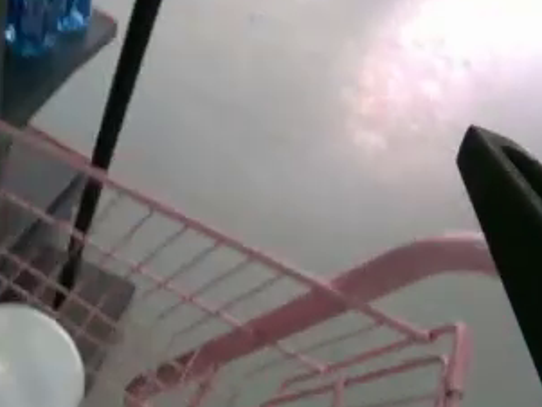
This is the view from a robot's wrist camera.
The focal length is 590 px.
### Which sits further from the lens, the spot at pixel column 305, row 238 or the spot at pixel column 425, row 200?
spot at pixel column 425, row 200

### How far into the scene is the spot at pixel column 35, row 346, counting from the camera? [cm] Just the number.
29

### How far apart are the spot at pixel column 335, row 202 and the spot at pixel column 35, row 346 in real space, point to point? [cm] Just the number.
148

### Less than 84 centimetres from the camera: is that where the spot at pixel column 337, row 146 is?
no

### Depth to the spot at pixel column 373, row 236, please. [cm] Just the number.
172

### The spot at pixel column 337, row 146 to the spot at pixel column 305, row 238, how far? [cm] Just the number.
39

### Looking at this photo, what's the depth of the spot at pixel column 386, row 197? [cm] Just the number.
183

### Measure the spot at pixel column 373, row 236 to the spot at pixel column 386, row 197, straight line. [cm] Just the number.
17

